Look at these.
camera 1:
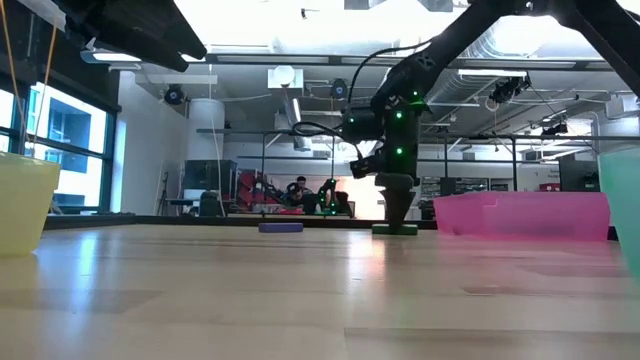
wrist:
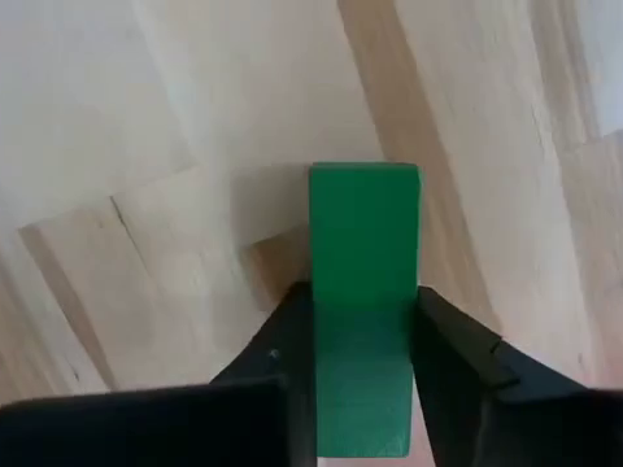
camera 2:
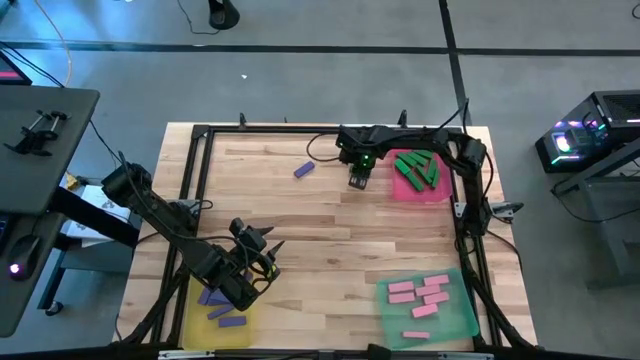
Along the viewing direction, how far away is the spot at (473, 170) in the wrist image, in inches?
3.8 inches

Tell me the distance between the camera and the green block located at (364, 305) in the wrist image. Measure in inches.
3.7 inches

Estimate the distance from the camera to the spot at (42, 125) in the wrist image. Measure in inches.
3.6 inches

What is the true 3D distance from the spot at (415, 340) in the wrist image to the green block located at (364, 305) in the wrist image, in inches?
0.5 inches

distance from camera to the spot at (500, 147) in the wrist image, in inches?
3.8 inches

